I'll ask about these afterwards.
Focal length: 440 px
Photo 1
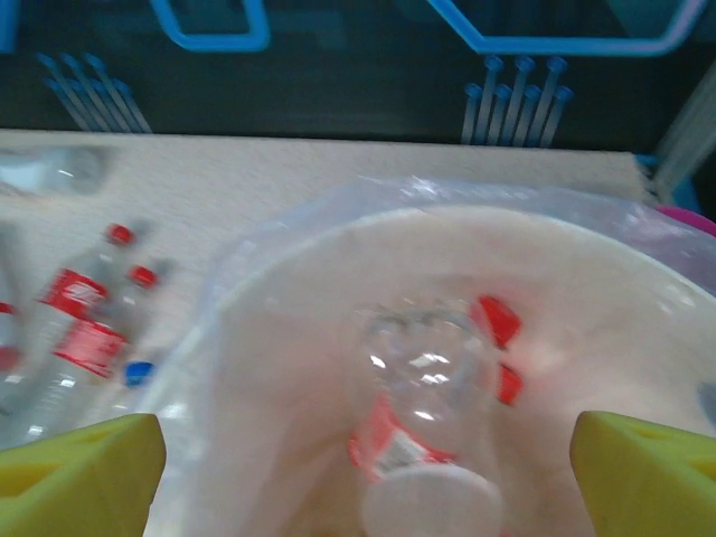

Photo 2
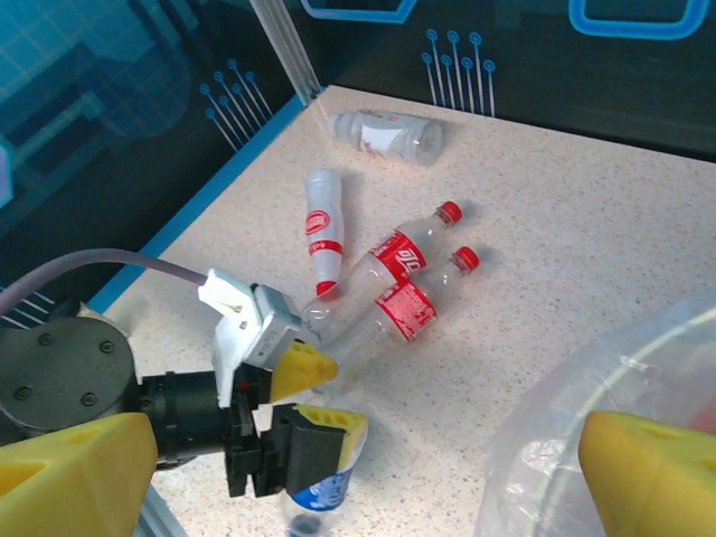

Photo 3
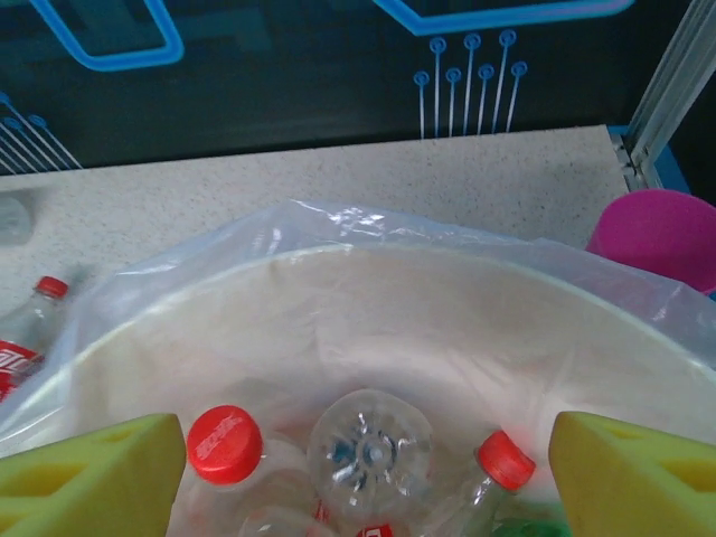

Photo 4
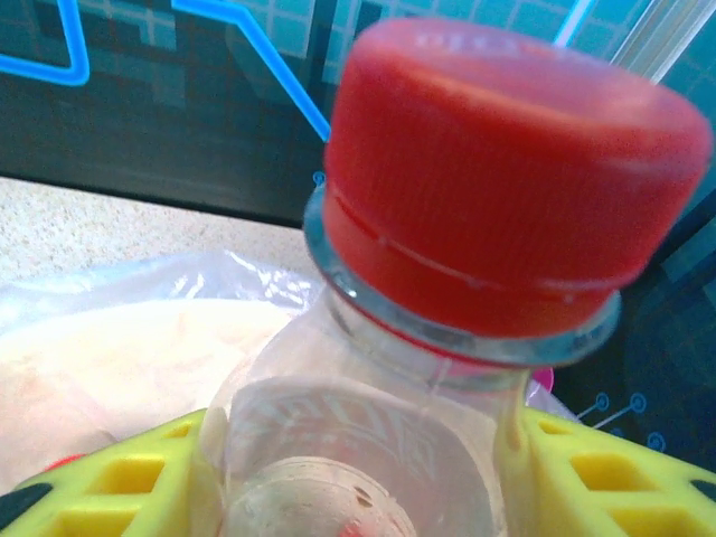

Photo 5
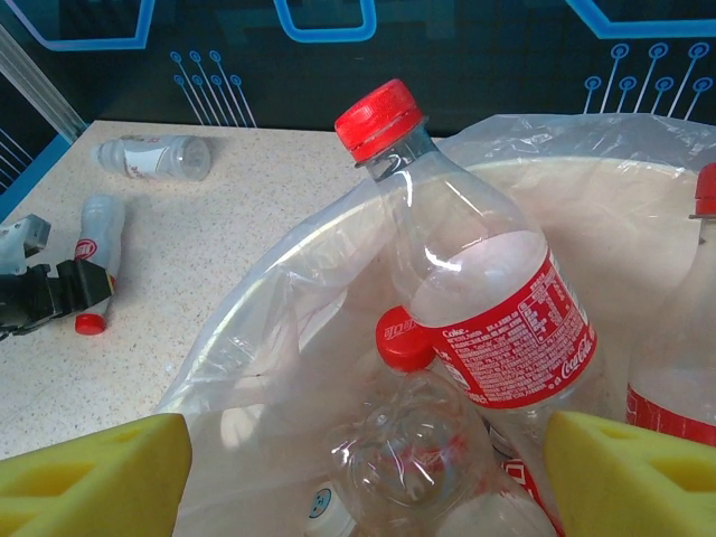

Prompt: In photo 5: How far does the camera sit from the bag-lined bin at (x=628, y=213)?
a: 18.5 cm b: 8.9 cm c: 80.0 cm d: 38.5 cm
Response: a

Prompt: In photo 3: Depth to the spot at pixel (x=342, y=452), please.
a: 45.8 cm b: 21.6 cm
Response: b

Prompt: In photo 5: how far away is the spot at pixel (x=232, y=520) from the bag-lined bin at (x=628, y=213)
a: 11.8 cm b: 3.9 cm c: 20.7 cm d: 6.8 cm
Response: c

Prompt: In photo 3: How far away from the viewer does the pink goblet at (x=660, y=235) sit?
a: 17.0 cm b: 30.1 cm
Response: b

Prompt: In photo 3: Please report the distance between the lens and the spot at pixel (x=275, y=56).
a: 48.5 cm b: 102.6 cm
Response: a

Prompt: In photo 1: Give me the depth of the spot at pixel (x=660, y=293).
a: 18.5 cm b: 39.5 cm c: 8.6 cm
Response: a

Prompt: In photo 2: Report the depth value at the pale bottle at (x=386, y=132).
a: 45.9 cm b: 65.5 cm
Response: b

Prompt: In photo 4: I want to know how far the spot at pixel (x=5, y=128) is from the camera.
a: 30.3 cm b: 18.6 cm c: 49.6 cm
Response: c

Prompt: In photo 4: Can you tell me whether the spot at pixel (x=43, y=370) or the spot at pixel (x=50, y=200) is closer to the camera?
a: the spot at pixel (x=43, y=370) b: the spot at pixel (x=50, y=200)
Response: a

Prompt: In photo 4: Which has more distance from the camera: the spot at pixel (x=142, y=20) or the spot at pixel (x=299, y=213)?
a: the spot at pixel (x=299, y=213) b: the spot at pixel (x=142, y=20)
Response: a

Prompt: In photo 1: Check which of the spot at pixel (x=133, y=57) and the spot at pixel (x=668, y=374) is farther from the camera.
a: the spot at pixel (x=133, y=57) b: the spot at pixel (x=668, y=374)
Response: a

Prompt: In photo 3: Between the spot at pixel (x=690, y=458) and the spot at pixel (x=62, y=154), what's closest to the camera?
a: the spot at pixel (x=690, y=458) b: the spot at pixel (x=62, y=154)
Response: a

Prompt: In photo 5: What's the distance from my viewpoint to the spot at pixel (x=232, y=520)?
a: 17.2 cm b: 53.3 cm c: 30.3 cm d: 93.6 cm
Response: a

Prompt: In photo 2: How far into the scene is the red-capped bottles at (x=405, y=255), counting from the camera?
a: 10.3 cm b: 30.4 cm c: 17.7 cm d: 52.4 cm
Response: d

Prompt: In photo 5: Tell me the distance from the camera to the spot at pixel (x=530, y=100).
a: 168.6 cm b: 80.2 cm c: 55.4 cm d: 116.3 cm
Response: c

